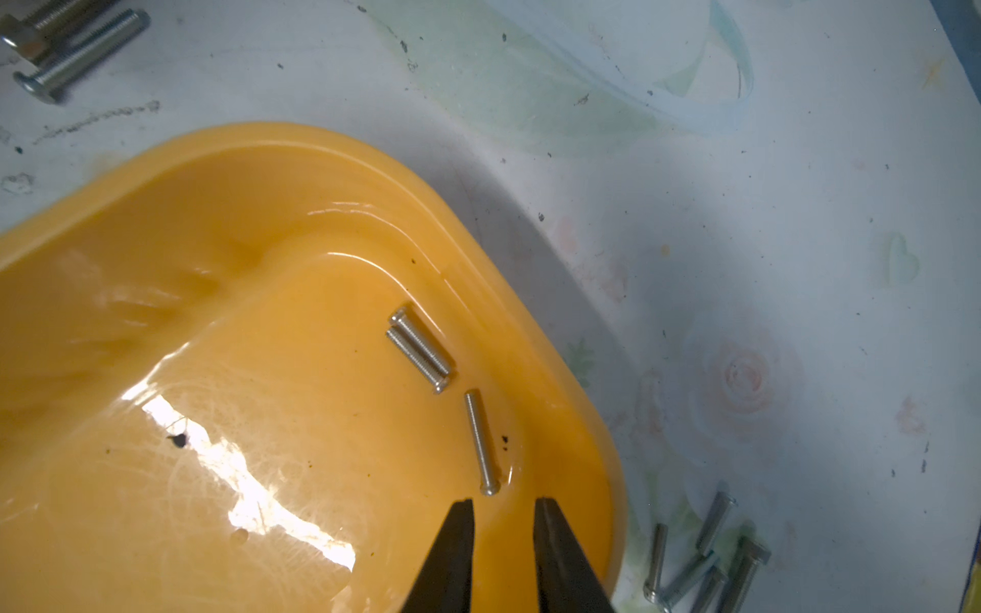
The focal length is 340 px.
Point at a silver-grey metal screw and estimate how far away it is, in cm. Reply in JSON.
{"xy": [396, 337], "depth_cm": 14.8}
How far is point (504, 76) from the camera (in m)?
0.169
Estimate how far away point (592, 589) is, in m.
0.063
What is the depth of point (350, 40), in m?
0.151
